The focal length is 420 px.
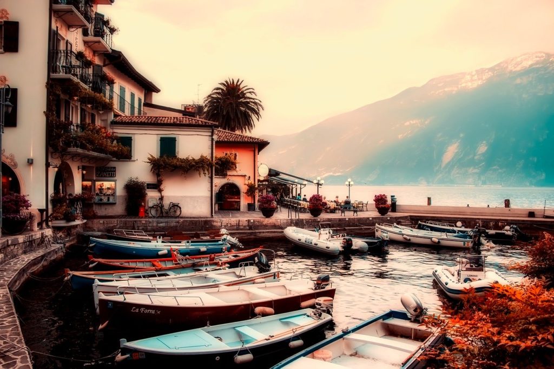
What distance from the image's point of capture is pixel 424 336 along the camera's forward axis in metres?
9.93

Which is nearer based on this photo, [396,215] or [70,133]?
[70,133]

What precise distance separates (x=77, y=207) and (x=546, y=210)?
39647 mm

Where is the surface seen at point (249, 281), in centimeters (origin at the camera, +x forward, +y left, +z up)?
(1398, 92, -321)

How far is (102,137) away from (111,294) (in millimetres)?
17320

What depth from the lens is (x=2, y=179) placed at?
73.3 ft

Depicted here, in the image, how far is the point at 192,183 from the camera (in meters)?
32.7

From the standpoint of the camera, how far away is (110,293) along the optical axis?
12.2m

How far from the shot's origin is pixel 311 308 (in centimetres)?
1269

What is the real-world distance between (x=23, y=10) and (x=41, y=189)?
919 cm

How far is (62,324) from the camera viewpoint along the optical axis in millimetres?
12414

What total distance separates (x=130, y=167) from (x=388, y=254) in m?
19.6

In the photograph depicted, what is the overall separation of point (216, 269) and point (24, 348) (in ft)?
27.1

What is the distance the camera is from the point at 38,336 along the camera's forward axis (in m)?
11.4

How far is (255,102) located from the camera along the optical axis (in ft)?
188

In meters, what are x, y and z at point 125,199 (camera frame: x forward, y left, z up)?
(31.59, 11.29, -1.15)

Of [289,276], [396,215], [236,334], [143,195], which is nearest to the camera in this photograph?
[236,334]

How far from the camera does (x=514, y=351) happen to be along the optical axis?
4344 mm

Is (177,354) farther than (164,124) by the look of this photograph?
No

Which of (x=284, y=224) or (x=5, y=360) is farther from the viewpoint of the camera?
(x=284, y=224)

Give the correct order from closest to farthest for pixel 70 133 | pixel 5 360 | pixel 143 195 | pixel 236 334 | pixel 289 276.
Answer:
pixel 5 360, pixel 236 334, pixel 289 276, pixel 70 133, pixel 143 195

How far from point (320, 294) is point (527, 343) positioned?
374 inches

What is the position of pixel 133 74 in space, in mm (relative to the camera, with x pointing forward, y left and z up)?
(35531, 12060, 9198)
